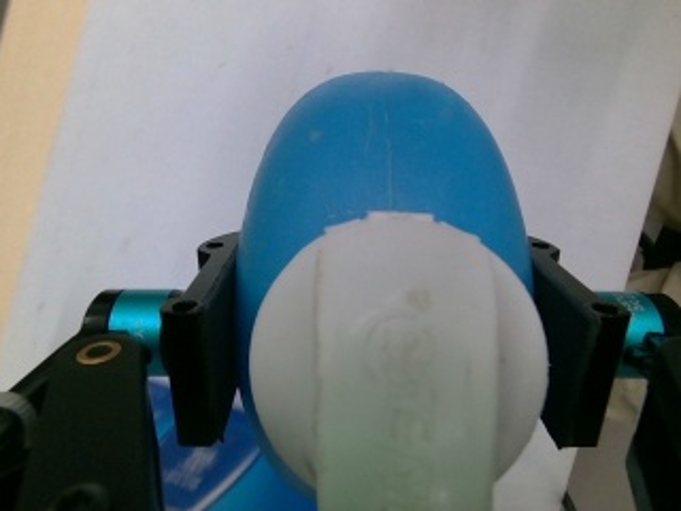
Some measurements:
**What's the depth to point (358,369)? [cm] Round it. Just the number.**
5

**Which one is closer up, the white cap at (403,352) or point (209,162)?**
white cap at (403,352)

**Measure the straight-line distance from point (9,186) to the blue bottle at (381,201). [cm] Round it. Just the number.**
49

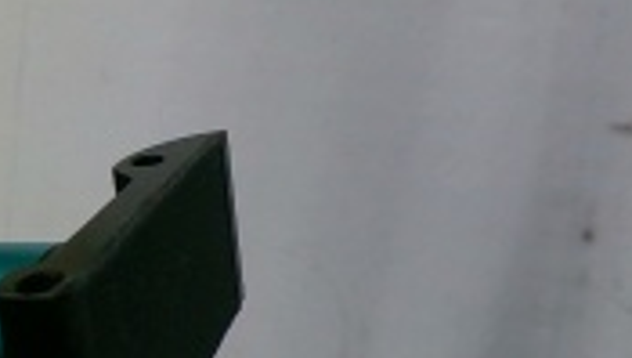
**What's the depth to point (1,312)? [cm] Round it. Just the number.**
7

**Which one is closer up, point (196,168) or point (409,77)?**
point (196,168)

**Measure the straight-line distance from point (514,294) to point (409,77). [cm] Round it. Just the number.**
7

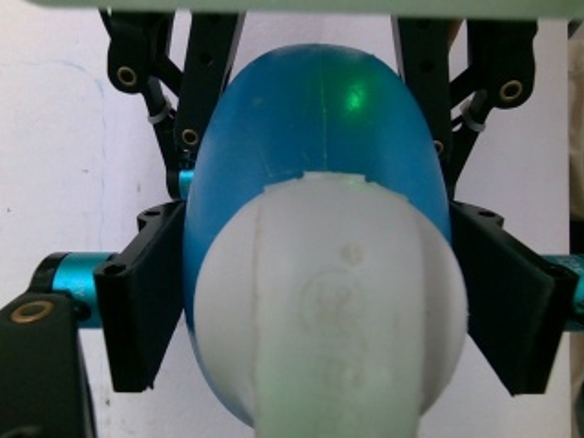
**What's the depth to point (506,33)? [cm] Round it. Just the number.**
10

**Which one is closer up, point (542,185) or point (115,314)?**
point (115,314)

**Measure the straight-line distance from point (115,314) to point (542,185). [cm] Round it. Just the number.**
26

